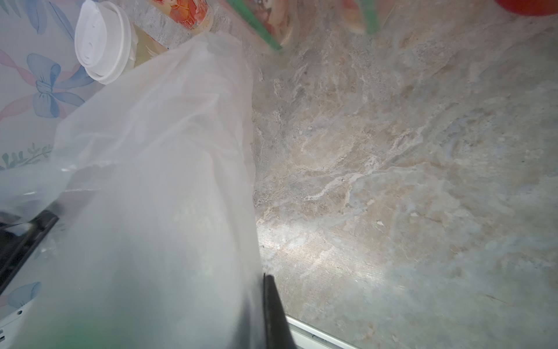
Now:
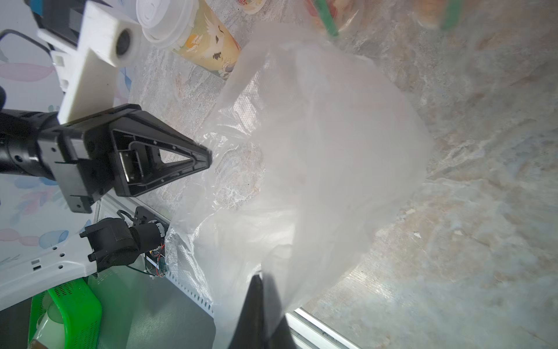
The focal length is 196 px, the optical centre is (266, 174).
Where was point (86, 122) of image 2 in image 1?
moved
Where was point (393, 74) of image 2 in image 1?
[335, 77]
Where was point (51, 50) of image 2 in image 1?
moved
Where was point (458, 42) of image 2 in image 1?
[384, 43]
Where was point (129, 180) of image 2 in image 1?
moved
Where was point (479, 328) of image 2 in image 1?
[446, 300]
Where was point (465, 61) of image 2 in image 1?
[393, 59]
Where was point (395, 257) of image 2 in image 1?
[365, 248]
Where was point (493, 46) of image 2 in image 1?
[413, 43]
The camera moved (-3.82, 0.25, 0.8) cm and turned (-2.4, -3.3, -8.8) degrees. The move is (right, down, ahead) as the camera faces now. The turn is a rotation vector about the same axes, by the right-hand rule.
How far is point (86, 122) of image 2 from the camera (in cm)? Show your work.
In image 1: it moved, so can't triangulate
Depth by eye: about 15.1 cm
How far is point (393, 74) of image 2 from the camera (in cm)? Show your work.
In image 1: (335, 77)
Lens distortion: small, but non-square pixels can throw off triangulation
Depth by eye: about 28.3 cm
